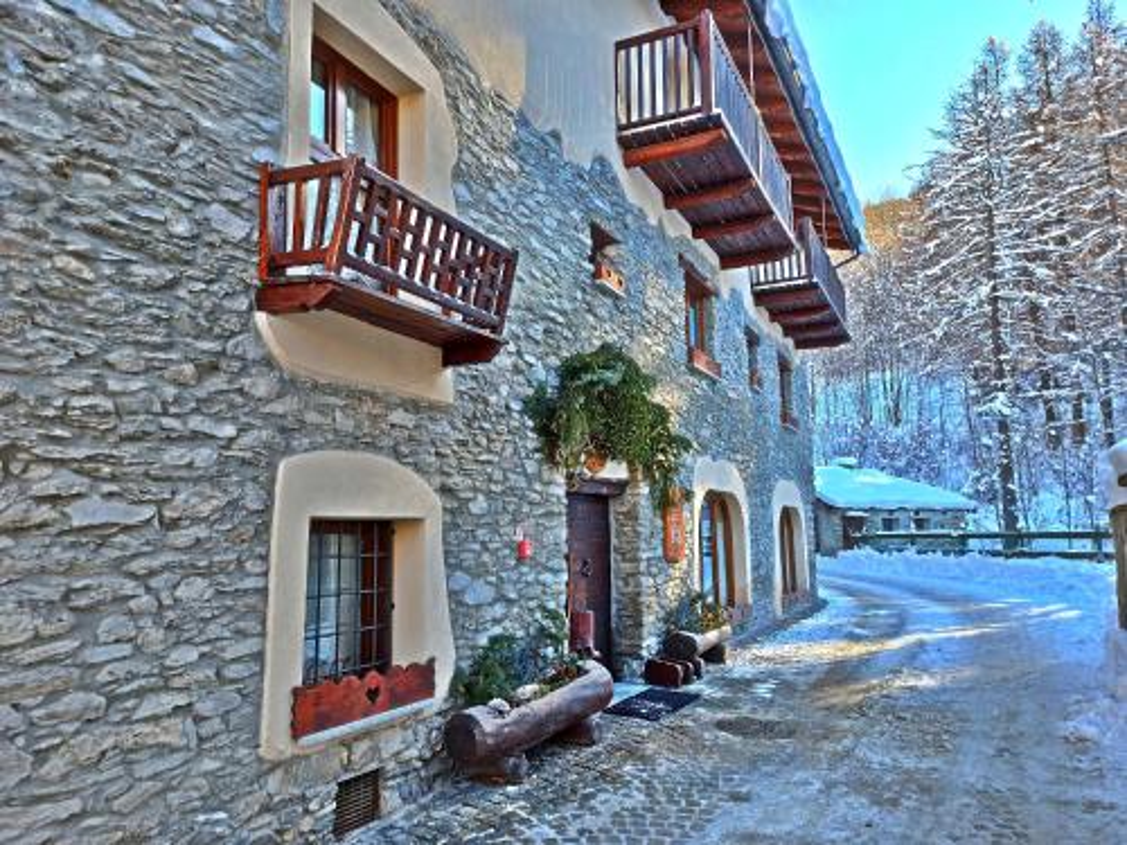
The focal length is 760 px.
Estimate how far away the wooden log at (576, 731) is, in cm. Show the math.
Opposite edges: (556, 742), (599, 720)
Real size ≈ 37.2 cm
Apparent size = √((599 − 556)² + (742 − 720)²) = 48 px
Distance = focal length × real size / apparent size = 760 × 37.2 / 48 = 589.0 cm
